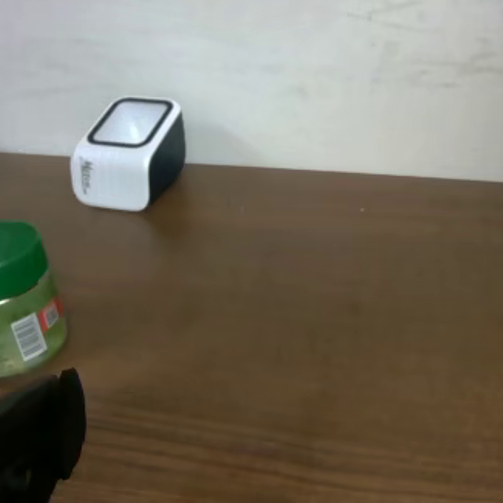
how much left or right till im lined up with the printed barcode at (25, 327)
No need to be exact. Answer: 0.19 m left.
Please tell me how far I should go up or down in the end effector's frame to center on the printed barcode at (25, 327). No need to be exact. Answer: 0.12 m down.
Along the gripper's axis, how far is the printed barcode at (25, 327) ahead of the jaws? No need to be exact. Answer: ~0.18 m.
